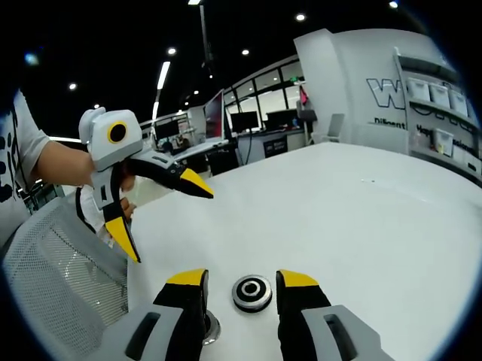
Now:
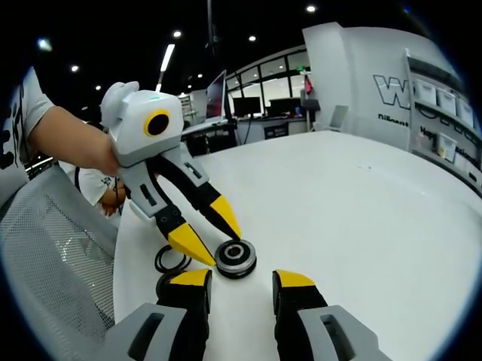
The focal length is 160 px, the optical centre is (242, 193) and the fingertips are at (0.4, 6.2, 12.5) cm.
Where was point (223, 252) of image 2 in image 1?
[240, 288]
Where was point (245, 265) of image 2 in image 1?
[262, 300]
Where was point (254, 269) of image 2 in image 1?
[269, 302]
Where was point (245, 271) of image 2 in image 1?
[261, 305]
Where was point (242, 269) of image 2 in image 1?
[259, 305]
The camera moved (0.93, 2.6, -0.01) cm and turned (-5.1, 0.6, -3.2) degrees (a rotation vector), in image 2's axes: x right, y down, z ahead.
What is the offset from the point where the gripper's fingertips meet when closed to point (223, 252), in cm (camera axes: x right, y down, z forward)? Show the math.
In image 1: (240, 288)
Lens distortion: too large to triangulate
Depth ≈ 15.3 cm
Right of the camera ≈ -1.9 cm
Down from the camera ≈ 6.0 cm
Offset = (right, down, depth) − fingertips = (-1.9, 6.0, 15.3) − (0.4, 6.2, 12.5) = (-2.3, -0.2, 2.8) cm
Would closing now pinch that exact spot? no
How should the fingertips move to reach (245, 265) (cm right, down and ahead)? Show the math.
In image 1: (262, 300)
Lens distortion: too large to triangulate
Depth ≈ 13.8 cm
Right of the camera ≈ 0.3 cm
Down from the camera ≈ 6.7 cm
Offset = (right, down, depth) − fingertips = (0.3, 6.7, 13.8) − (0.4, 6.2, 12.5) = (-0.1, 0.5, 1.3) cm
Would closing now pinch that exact spot? maybe
